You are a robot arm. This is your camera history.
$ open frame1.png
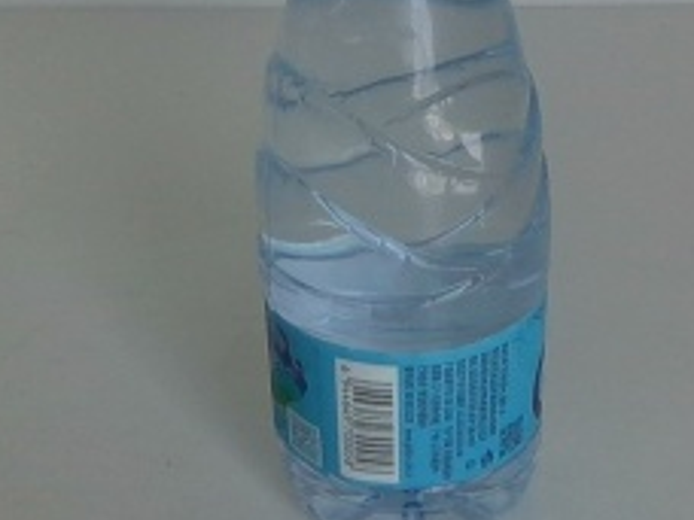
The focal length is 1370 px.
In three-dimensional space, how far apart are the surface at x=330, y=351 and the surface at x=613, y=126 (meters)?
0.271 m
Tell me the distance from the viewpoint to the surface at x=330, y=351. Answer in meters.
0.289 m
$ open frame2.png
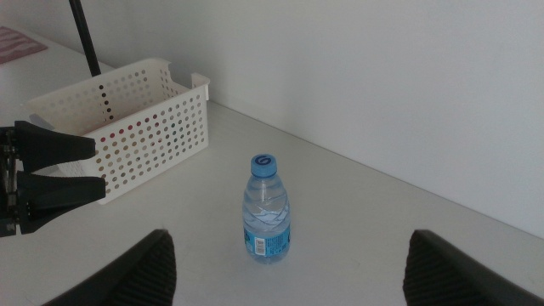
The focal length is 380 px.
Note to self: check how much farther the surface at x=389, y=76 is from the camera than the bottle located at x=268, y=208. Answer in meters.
0.130 m
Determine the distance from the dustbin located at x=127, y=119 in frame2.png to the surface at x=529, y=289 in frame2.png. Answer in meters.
0.606 m
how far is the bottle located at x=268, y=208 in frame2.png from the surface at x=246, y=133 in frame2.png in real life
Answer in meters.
0.374 m
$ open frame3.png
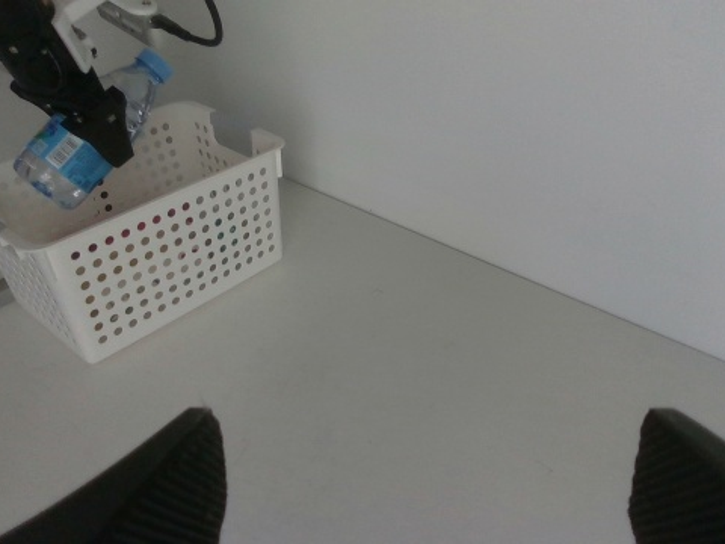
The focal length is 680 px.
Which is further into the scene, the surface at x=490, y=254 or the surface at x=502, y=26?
the surface at x=490, y=254
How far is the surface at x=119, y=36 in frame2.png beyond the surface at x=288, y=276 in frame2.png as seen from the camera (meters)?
0.530 m
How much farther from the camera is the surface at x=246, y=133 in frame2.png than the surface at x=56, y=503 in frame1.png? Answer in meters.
0.482 m
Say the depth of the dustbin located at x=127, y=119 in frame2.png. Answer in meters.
0.588 m
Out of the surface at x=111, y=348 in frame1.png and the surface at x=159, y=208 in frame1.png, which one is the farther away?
the surface at x=159, y=208 in frame1.png
